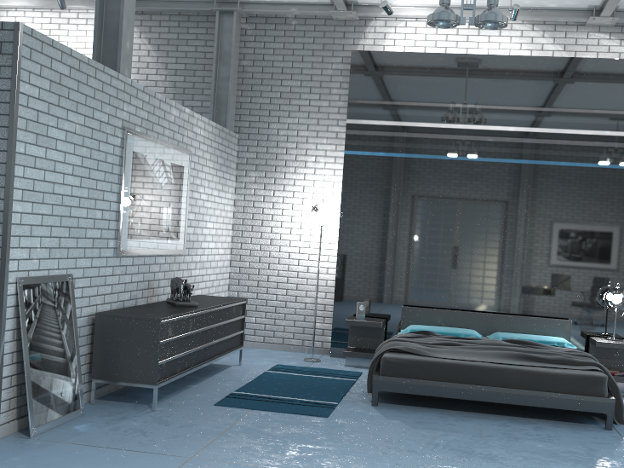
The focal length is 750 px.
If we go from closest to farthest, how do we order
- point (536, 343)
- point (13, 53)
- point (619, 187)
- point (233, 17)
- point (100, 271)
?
point (13, 53), point (100, 271), point (536, 343), point (619, 187), point (233, 17)

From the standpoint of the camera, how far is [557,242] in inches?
321

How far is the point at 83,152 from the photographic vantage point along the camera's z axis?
17.8ft

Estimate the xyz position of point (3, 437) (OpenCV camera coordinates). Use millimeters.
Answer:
(-1876, 1241, 4640)

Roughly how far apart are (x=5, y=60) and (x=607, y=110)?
6.10m

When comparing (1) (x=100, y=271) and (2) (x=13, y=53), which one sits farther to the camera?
(1) (x=100, y=271)

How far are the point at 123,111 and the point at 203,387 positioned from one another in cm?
239

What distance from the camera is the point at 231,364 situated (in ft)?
25.3

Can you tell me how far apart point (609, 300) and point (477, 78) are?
279cm

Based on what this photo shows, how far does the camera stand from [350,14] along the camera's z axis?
28.1 feet

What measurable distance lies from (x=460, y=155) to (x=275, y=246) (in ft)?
7.82

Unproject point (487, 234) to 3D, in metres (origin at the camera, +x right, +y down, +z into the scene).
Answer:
(1.94, 0.01, 8.29)

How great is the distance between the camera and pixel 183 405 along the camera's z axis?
578cm

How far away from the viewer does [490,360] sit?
6.22m

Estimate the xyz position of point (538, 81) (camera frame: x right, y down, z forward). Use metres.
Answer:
(2.48, -1.66, 8.22)

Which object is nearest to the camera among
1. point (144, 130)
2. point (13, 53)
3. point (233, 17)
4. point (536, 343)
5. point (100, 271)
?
point (13, 53)

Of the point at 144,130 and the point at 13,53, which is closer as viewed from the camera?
the point at 13,53

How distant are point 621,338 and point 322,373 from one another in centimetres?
318

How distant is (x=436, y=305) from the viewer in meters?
8.38

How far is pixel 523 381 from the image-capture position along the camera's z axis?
19.5 feet

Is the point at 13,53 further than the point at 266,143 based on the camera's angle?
No

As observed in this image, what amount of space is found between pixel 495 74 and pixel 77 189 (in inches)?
193

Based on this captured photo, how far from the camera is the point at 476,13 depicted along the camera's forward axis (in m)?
8.30
